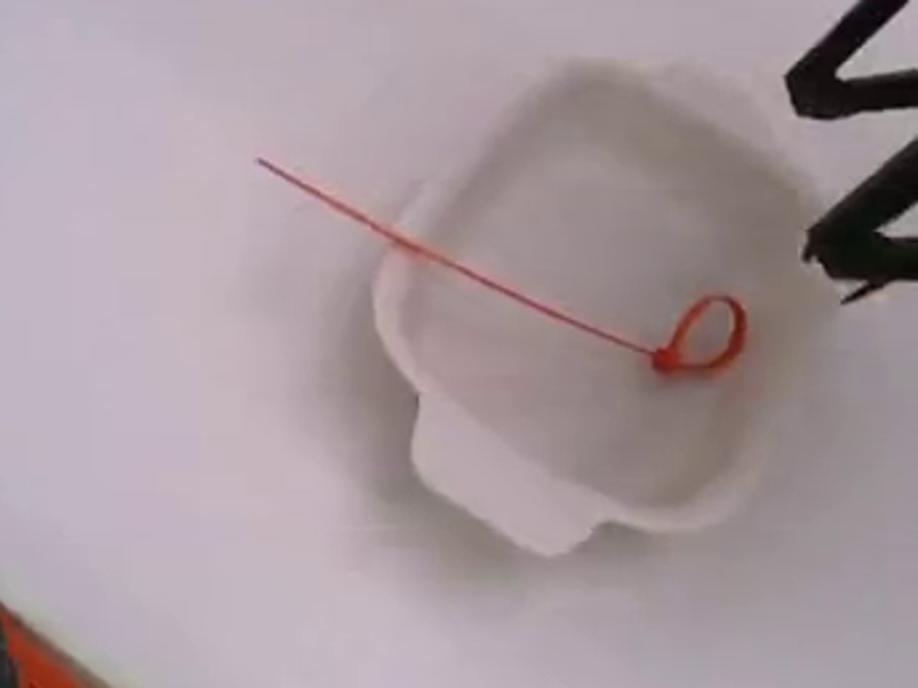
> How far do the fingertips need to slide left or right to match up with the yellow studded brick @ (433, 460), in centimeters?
I don't see the yellow studded brick anywhere in the frame.
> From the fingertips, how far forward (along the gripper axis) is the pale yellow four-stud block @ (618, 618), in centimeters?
I don't see the pale yellow four-stud block anywhere in the frame.
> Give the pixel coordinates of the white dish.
(513, 500)
